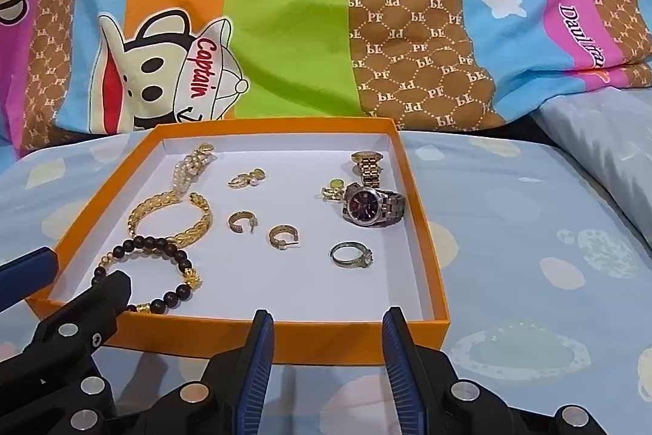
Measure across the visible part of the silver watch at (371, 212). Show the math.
Real span ≈ 2.4 cm
Edge pixels: (369, 226), (377, 189)
Span in the image = √((377 - 369)² + (226 - 189)²) = 38 px
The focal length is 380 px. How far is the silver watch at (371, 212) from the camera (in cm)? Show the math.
Distance = focal length · real span / span in the image = 380 · 2.4 / 38 = 24.0 cm
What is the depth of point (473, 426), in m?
0.064
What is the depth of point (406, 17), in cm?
38.2
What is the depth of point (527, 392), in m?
0.140
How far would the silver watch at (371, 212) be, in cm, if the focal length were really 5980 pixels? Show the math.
Distance = focal length · real span / span in the image = 5980 · 2.4 / 38 = 377.7 cm
